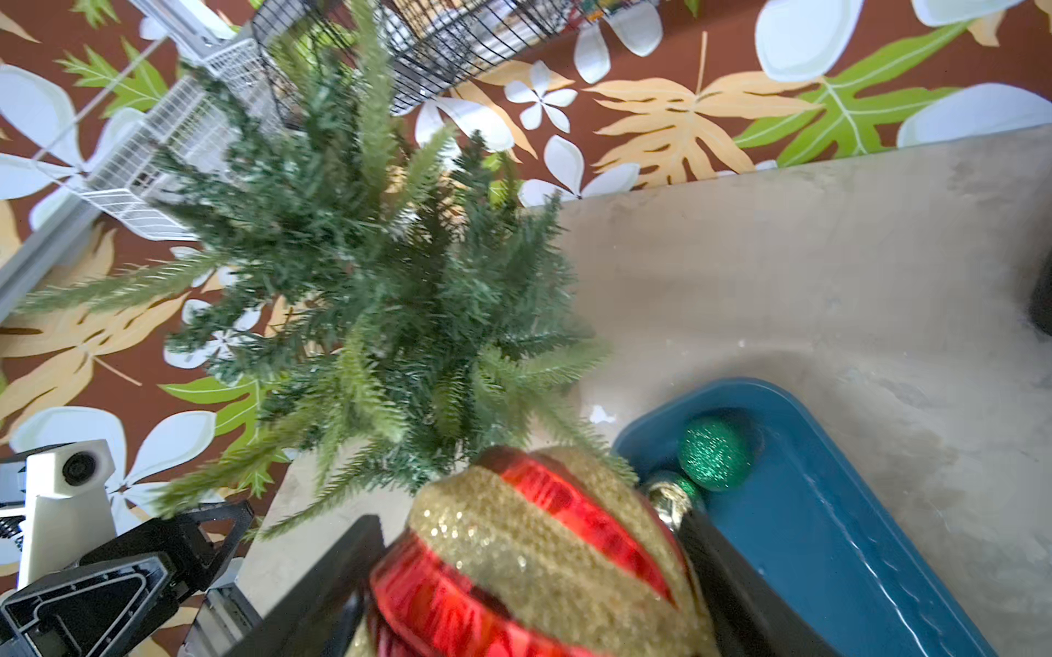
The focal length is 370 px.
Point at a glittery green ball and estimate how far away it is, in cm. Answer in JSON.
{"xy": [714, 448], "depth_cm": 30.3}
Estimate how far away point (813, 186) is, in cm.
41.9
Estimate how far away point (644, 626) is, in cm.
6.2
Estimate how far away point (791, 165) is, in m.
0.463
